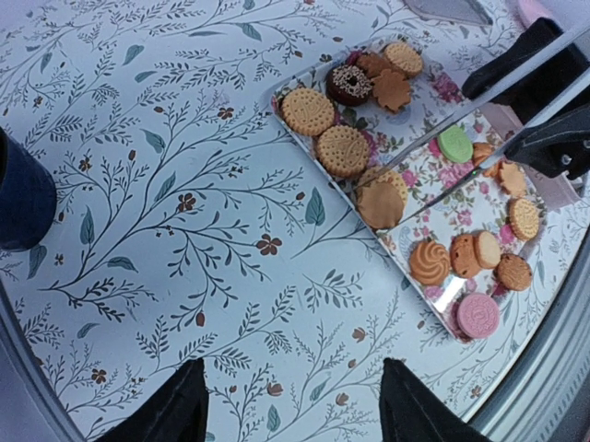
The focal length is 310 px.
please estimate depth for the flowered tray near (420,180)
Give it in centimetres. Measured from the camera, the flowered tray near (420,180) is 28.3 cm away.
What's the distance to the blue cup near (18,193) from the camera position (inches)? Relative to the camera, the blue cup near (18,193) sits at a depth of 6.5 in.
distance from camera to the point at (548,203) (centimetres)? Seen from the camera, the point at (548,203) lies at a depth of 29.8 cm.
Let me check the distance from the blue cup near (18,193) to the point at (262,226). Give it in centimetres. Straight-line distance, the blue cup near (18,193) to the point at (262,226): 19.3 cm.
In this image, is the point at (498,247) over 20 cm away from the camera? yep
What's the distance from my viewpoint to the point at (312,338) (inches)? The camera sees the point at (312,338) at a depth of 9.3 in.
